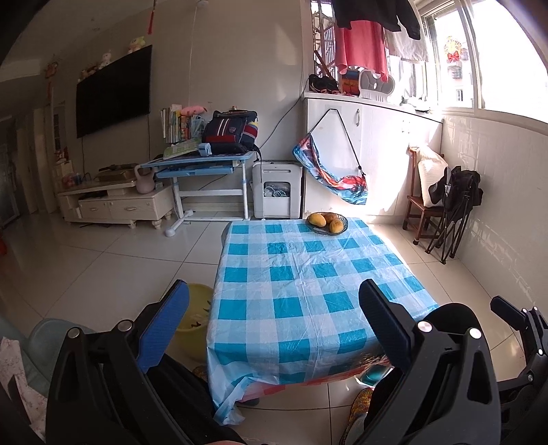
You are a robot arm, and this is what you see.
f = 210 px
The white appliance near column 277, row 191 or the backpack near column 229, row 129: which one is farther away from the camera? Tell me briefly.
The white appliance is further.
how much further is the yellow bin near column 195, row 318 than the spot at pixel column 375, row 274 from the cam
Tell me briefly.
The yellow bin near column 195, row 318 is 26.2 centimeters farther back.
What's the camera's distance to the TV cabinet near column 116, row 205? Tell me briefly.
The TV cabinet near column 116, row 205 sits about 150.7 centimeters away.
